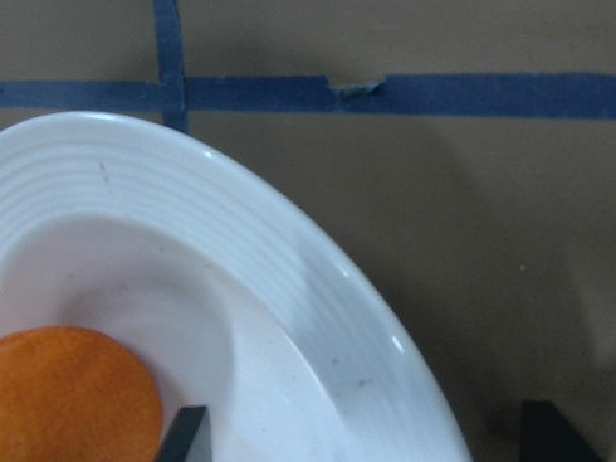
How far the fingers are from the orange at (49, 413)? I need it in inches. Number only. 3.5
